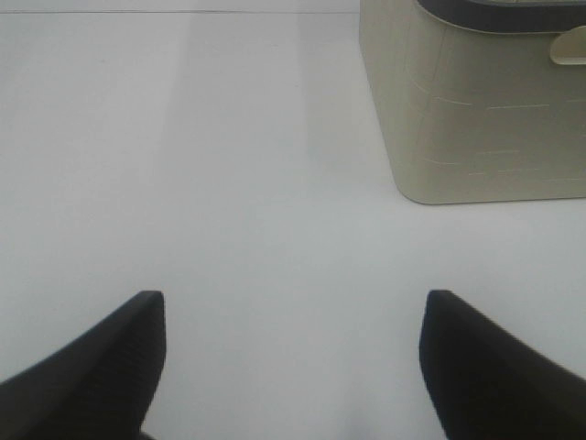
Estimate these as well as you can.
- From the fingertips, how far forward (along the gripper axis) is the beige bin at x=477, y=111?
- 243 millimeters.
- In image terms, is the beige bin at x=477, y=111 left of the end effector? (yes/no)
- No.
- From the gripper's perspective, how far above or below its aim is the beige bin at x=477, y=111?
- Up: 14 millimeters.
